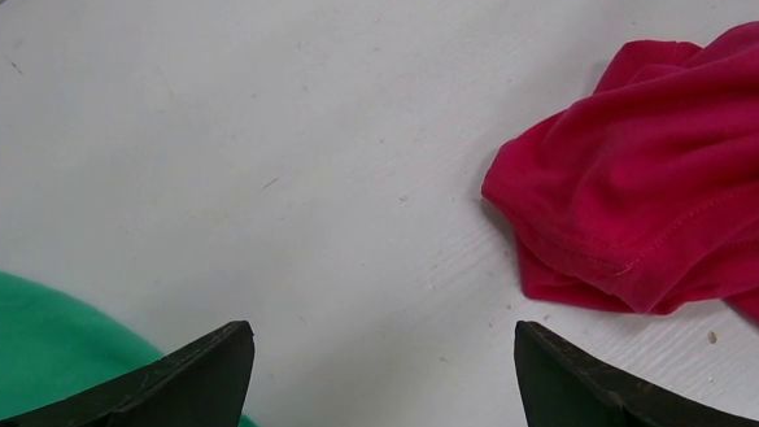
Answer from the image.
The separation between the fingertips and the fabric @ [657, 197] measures 14.7 centimetres.
